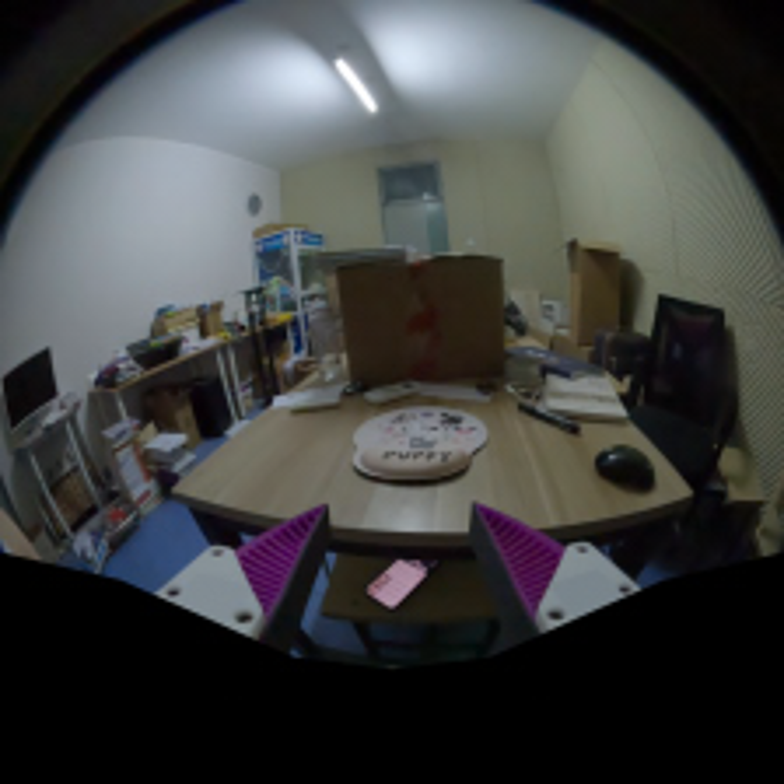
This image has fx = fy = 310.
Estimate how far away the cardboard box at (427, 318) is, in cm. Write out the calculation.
Actual size ≈ 40.4 cm
Edges: (343, 323), (500, 315)
Size in the image = sqrt((500 - 343)^2 + (323 - 315)^2) = 157 px
Depth = focal length * actual size / size in the image = 310 * 40.4 / 157 = 79.8 cm
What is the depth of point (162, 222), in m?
1.887
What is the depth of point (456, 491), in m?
0.371
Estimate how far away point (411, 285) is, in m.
0.722
